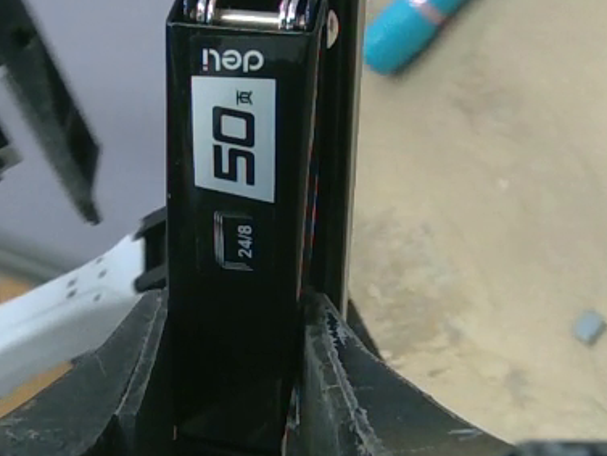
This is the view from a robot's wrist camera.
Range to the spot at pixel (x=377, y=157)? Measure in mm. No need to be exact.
Around 587 millimetres.
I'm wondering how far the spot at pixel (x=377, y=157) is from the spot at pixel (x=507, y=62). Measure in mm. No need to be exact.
Around 129 millimetres.
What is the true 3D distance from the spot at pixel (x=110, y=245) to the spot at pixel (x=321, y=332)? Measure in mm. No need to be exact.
Around 760 millimetres.
